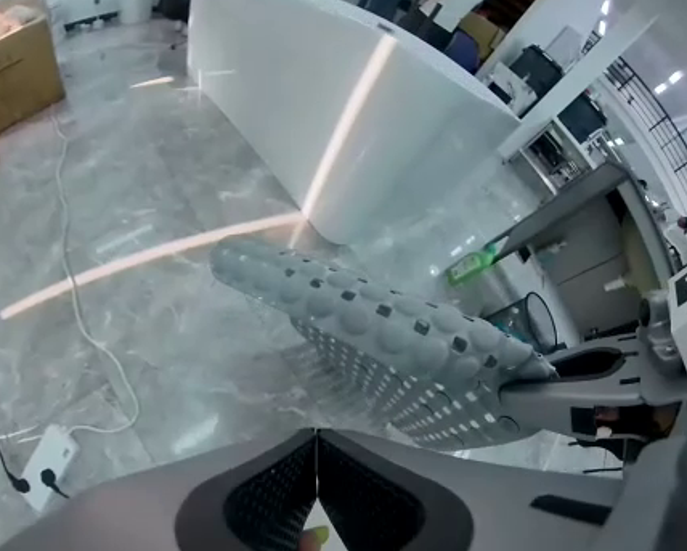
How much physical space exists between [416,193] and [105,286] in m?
0.971

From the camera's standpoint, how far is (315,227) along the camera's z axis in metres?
0.836

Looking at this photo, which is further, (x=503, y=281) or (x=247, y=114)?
(x=503, y=281)

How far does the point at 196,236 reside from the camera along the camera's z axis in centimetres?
63.8

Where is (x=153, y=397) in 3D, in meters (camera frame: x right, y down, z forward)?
(-0.426, 0.267, 0.405)

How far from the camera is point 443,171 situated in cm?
76.4

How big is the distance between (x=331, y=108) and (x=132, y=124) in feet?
2.933

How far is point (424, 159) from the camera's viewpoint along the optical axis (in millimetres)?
601

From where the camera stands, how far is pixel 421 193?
83.9 centimetres

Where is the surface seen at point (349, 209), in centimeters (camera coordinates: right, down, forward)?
(1.8, -19.6, 72.3)

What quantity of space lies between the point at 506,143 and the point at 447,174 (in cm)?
272.1

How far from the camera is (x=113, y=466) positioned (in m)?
0.285

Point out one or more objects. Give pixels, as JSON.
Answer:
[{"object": "mat", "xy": [379, 322]}]

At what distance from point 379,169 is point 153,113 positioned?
1066mm

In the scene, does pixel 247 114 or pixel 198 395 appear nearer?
pixel 198 395

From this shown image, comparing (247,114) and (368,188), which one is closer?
(368,188)

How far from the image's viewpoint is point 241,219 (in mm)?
734

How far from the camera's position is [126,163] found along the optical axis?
0.649 m
